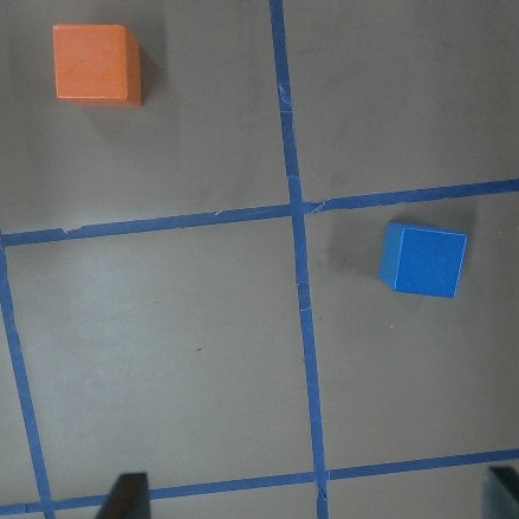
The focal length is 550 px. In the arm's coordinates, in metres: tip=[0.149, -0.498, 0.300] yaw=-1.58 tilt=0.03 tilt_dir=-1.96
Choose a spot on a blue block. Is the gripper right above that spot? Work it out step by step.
Blue block: pixel (423, 259)
Where the gripper would land: (276, 308)
Error right in the picture ≈ 0.109 m
Error up in the picture ≈ 0.042 m
Picture right, in the arm's axes = (cos(yaw), sin(yaw)) = (cos(-1.58), sin(-1.58)) = (-0.009, -1.000)
Picture up, in the arm's axes = (-sin(yaw), cos(yaw)) = (1.000, -0.009)
Move = error right × picture right + error up × picture up = 0.109 × (-0.009, -1.000) + 0.042 × (1.000, -0.009) = (0.041, -0.109) m
Target = tip + move = (0.149, -0.498) + (0.041, -0.109) = (0.190, -0.607) m
Distance to move = √(0.041² + (-0.109)²) = 0.116 m
Lined up (within 0.02 m)? 0.116 ≥ 0.02, so no
